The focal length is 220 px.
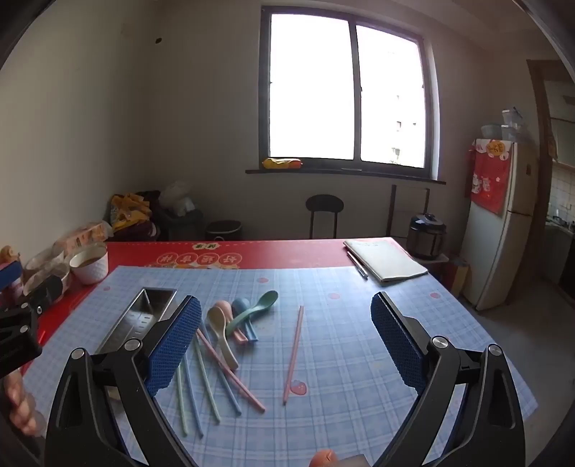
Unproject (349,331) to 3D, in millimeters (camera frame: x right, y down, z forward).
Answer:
(122, 173, 376)

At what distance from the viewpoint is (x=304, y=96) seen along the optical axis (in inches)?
52.51

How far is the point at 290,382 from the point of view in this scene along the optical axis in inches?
11.02

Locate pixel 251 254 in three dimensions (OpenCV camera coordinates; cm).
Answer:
(-10.0, 5.0, 68.4)

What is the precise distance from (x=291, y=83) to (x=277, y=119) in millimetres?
298

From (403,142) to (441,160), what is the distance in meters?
0.356

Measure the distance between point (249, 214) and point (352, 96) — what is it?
3.772 feet

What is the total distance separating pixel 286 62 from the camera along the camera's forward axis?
1222 millimetres

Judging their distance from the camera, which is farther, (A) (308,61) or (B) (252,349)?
(A) (308,61)

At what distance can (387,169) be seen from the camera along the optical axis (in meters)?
1.507

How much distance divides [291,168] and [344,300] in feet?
3.513

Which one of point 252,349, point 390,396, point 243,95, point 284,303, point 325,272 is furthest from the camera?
point 243,95

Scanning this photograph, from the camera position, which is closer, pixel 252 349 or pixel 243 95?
pixel 252 349

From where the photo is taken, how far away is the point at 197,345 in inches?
13.23

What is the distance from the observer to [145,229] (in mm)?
941

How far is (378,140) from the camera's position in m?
1.468

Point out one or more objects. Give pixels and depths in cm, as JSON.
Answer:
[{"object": "red tablecloth", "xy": [269, 253], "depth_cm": 69.6}, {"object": "notebook", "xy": [384, 259], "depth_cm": 62.3}, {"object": "pen", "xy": [357, 266], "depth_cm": 60.2}]

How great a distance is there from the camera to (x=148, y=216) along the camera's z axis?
3.419 ft
